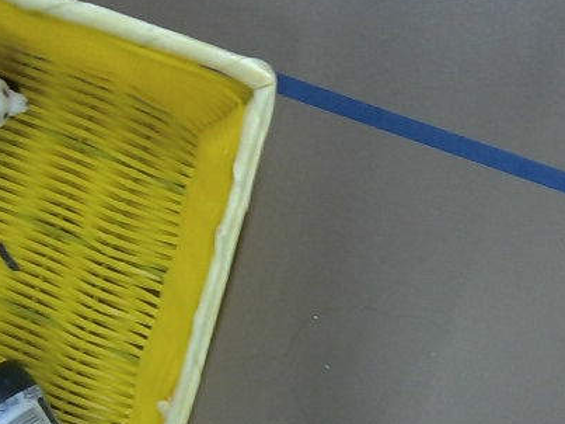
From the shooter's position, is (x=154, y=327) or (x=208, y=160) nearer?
(x=208, y=160)

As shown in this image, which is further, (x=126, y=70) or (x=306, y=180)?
(x=306, y=180)

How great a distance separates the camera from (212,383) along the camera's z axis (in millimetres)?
341

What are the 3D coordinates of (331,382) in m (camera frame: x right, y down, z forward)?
(0.026, 0.089, 0.334)

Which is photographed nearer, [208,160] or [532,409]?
[208,160]

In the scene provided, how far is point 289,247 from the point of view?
335mm

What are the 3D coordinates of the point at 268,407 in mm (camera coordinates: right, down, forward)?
(-7, 103, 338)

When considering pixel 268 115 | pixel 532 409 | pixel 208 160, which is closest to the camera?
pixel 268 115

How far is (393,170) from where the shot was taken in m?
0.328

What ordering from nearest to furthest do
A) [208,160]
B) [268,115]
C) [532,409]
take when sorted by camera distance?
[268,115] < [208,160] < [532,409]

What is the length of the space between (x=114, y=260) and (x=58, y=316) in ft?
0.141

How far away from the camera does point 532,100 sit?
31.9cm

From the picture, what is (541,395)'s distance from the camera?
32.2 centimetres

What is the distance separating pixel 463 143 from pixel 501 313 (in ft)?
0.293

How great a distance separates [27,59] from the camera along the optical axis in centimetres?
34.0

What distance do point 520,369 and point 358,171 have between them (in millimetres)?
132

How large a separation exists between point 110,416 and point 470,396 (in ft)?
0.614

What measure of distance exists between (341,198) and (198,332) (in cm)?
10.7

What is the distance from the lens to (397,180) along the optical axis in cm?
32.8

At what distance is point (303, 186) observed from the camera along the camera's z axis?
1.093 feet

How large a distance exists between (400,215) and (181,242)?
0.361 ft

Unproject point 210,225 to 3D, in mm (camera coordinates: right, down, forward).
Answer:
(-30, 6, 273)

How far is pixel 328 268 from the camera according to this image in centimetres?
33.3
